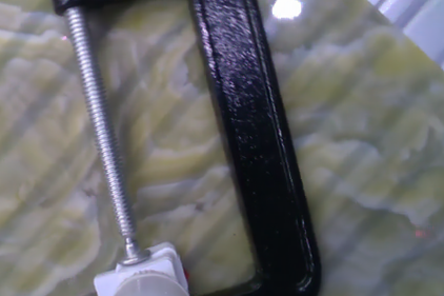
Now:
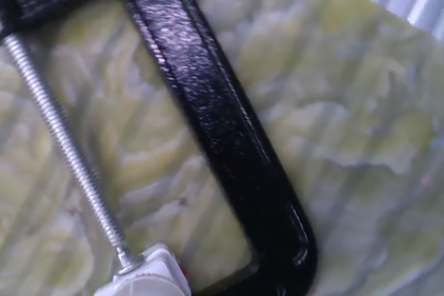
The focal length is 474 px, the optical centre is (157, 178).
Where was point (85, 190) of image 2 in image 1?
[108, 175]
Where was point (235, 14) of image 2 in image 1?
[295, 38]
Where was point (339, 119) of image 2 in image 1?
[369, 161]
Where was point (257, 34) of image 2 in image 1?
[311, 62]
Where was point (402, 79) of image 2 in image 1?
[440, 138]
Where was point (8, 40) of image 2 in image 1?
[71, 12]
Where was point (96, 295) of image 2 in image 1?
[96, 280]
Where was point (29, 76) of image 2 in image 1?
[82, 52]
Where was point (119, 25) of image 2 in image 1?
[180, 23]
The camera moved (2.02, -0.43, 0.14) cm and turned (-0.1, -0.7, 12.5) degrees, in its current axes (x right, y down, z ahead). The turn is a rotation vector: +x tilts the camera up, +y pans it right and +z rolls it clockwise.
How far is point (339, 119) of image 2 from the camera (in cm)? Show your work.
Match in image 1: (369, 161)
Lens distortion: small
With the camera's turn undone = (369, 161) rotated by (0.1, 0.7, -12.5) degrees = (367, 114)
Shift in x = 367 − 339 = 28 px
Pixels from centre = 367 − 157 = 210 px
Depth = (focal length × move right − pixels from centre × move ahead) / shift = (474 × 2.02 − 210 × 0.14) / 28 = (957.48 − 29.4) / 28 = 928.08 / 28 = 33.1 cm
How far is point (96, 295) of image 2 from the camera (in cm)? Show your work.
Match in image 1: (96, 280)
Lens distortion: small
With the camera's turn undone = (96, 280) rotated by (0.1, 0.7, -12.5) degrees = (125, 289)
Shift in x = 125 − 96 = 29 px
Pixels from centre = 125 − 157 = -32 px
Depth = (focal length × move right − pixels from centre × move ahead) / shift = (474 × 2.02 − (-32) × 0.14) / 29 = (957.48 − (-4.48)) / 29 = 961.96 / 29 = 33.2 cm
